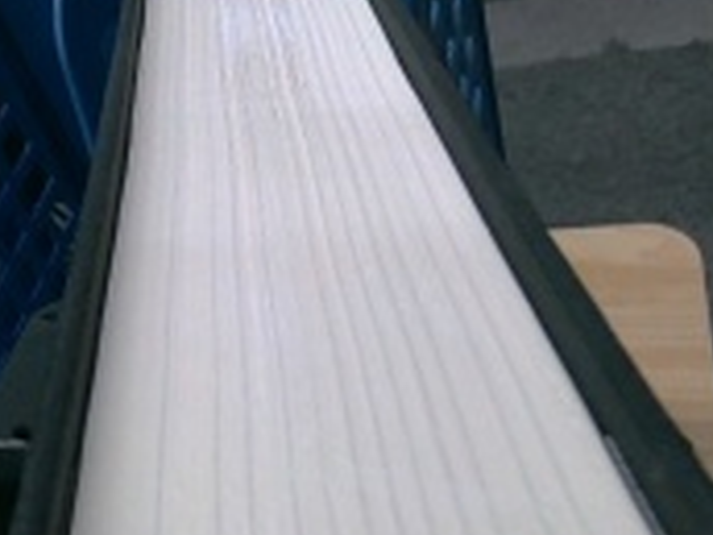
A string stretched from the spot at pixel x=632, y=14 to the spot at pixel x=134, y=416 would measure 1646 millimeters.
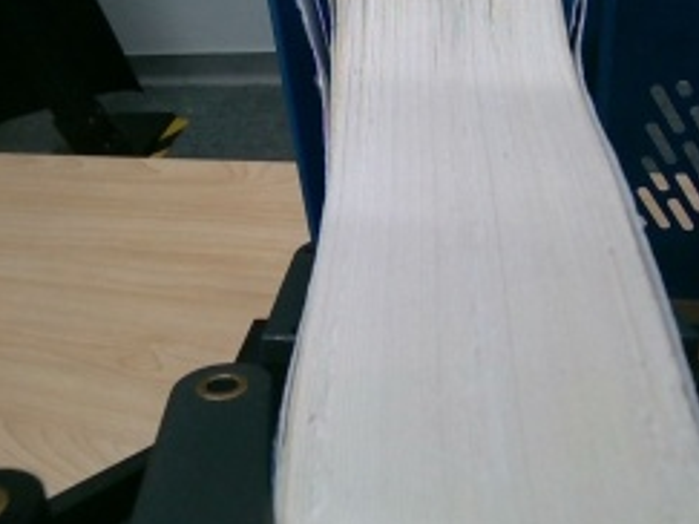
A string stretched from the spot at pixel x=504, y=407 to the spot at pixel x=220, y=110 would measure 1709 millimeters.
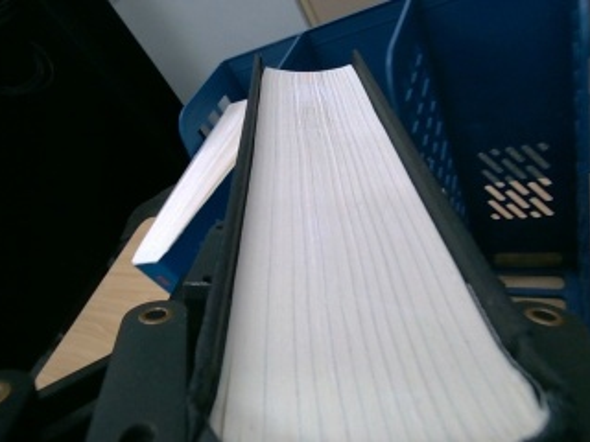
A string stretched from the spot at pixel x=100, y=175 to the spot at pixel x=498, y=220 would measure 1674 millimeters.
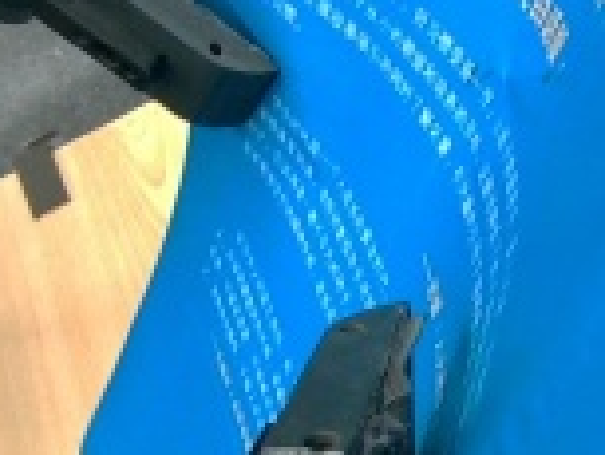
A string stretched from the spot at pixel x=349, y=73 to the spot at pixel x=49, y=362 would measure 311 millimeters.
